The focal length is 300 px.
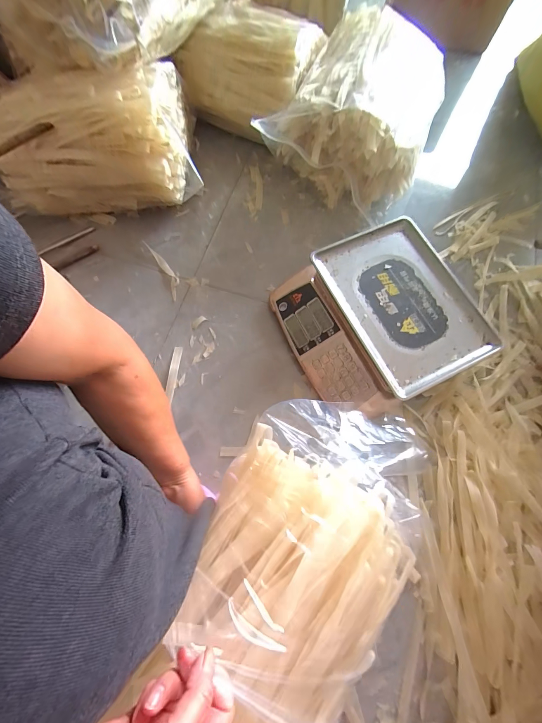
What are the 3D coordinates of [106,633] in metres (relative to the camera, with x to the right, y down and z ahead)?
(-0.085, 0.141, 0.150)

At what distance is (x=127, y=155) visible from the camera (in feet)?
2.05

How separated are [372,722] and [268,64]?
4.231 feet

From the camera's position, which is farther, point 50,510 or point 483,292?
point 483,292

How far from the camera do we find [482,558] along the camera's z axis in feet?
1.66

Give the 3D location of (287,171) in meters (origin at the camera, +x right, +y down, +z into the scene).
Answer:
(0.043, -0.494, 0.794)

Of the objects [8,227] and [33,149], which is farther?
[33,149]

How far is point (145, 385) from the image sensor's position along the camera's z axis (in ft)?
1.17

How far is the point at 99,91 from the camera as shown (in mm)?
592

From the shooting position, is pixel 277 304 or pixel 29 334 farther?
pixel 277 304

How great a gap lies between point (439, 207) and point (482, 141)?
369 mm

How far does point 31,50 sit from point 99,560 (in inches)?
39.01

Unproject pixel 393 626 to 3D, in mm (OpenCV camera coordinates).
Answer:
(215, 468, 507)

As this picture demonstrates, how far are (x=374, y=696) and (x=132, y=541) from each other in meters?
0.58

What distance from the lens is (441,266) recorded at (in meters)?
0.63

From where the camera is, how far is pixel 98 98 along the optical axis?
1.946 feet

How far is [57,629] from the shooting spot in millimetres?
135

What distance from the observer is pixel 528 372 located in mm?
654

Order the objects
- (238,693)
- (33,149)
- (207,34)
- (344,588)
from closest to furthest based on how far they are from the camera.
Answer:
1. (238,693)
2. (344,588)
3. (33,149)
4. (207,34)

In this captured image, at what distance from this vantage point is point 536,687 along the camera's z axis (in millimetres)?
439

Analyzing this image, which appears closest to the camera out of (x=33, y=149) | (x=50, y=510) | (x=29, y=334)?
(x=50, y=510)

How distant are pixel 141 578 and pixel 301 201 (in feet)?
2.83

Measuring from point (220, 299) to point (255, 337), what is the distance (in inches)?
4.86
